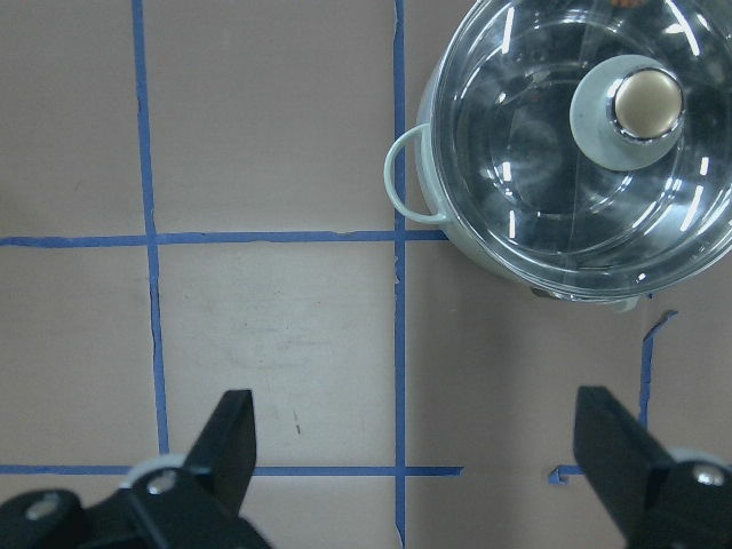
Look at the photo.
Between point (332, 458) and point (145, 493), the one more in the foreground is point (145, 493).
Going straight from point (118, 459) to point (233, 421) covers 50.2 cm.
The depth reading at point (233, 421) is 12.3 cm.
